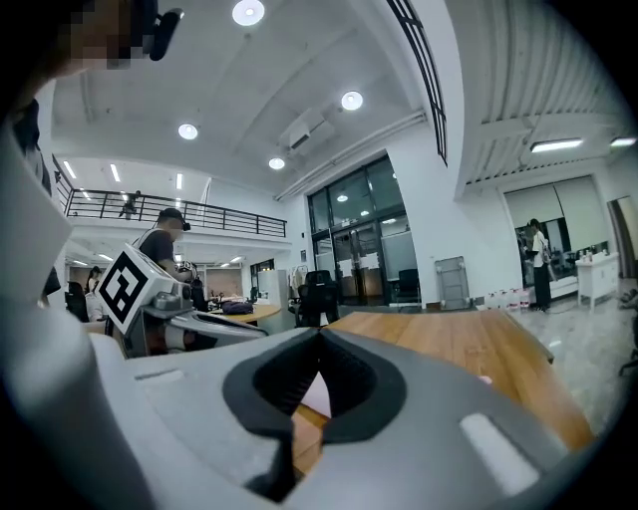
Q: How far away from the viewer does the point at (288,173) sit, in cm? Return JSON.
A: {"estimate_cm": 591.8}
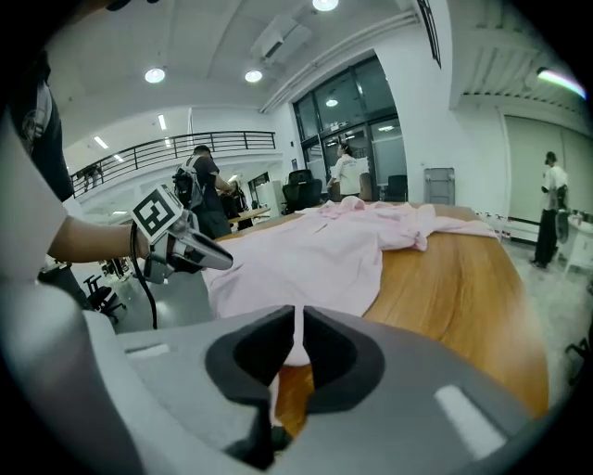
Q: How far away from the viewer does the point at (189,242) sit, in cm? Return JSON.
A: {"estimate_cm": 20.1}
